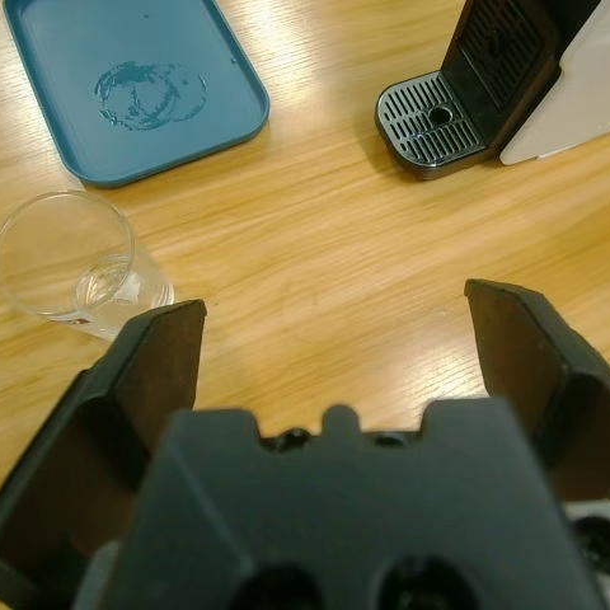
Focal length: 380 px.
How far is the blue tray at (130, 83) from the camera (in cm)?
31.9
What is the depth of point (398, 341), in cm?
29.4
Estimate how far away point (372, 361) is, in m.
0.29
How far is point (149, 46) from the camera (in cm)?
32.6
